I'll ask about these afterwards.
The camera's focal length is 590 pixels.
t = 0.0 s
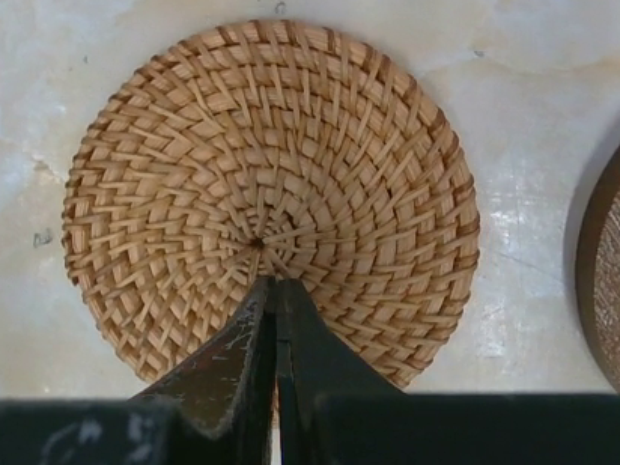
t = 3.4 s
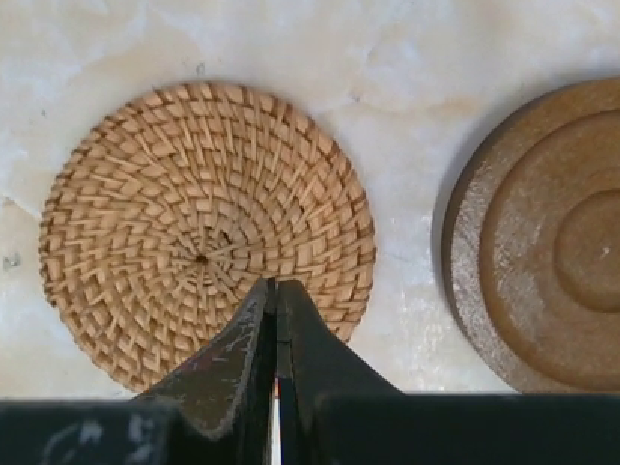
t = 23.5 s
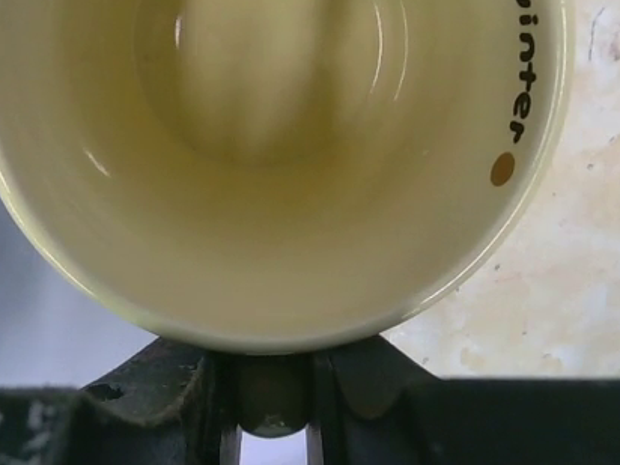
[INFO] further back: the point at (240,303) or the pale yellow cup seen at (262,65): the pale yellow cup seen at (262,65)
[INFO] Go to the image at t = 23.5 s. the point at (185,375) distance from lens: 84 millimeters
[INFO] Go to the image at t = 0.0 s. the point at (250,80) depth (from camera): 141 millimeters
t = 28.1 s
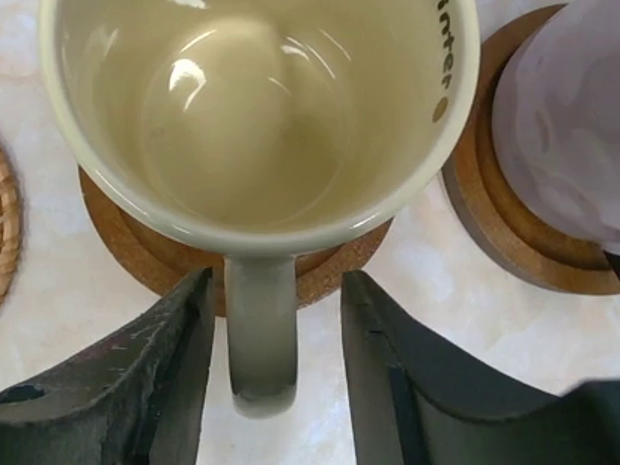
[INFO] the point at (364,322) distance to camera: 114 millimeters
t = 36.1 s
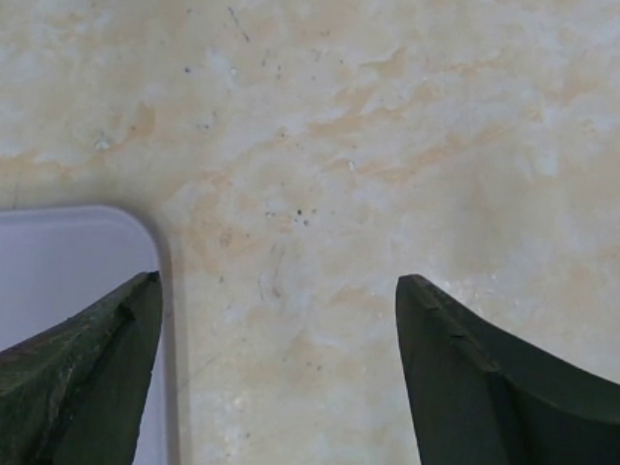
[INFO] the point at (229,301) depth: 315 millimeters
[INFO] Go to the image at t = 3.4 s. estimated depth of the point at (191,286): 191 millimeters
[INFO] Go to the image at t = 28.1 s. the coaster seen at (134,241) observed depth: 186 millimeters
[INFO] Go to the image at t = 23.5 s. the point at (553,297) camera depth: 199 millimeters
